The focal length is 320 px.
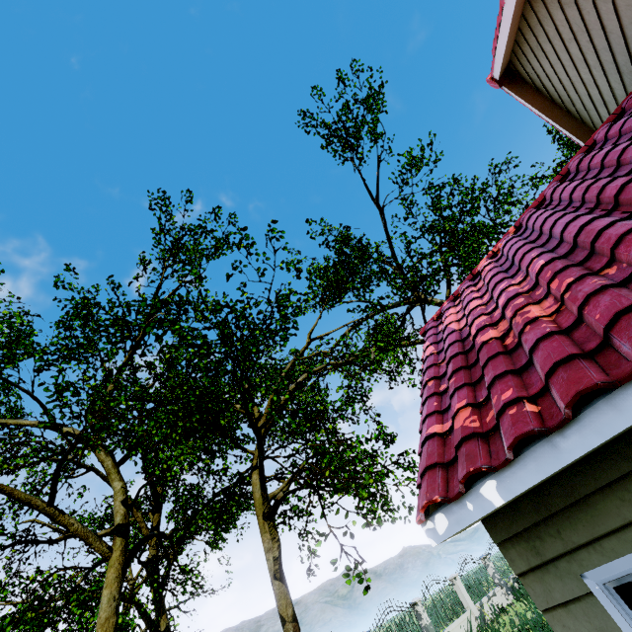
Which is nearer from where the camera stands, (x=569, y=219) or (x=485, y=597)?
(x=569, y=219)

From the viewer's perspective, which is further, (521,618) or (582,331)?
(521,618)

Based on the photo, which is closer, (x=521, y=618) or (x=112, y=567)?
(x=112, y=567)

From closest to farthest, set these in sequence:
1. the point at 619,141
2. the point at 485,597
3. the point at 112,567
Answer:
the point at 619,141
the point at 112,567
the point at 485,597

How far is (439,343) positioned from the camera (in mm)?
5844

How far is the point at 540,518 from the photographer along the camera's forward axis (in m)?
2.75

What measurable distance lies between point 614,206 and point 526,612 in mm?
16911

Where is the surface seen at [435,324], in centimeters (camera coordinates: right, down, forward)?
(256, 18, 675)

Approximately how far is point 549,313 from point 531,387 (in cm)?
94

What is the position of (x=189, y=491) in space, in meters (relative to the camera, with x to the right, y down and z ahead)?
(-6.11, 8.44, 15.21)

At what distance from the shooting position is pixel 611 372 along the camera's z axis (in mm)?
2203

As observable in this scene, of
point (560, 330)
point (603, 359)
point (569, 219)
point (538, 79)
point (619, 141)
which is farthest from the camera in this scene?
point (538, 79)

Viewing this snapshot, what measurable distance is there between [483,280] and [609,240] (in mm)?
2679

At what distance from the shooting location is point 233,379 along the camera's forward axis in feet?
29.2

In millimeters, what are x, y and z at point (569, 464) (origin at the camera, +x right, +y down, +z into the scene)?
(1946, 1142, 2428)

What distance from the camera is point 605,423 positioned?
7.11 feet

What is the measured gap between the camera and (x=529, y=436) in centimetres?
269

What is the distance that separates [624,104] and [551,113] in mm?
2431

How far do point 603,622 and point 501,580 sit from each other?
20.6m

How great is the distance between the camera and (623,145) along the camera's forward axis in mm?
3994

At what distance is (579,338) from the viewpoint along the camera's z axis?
271cm

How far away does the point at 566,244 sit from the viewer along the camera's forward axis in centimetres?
391

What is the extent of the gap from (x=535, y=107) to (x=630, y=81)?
2346 millimetres
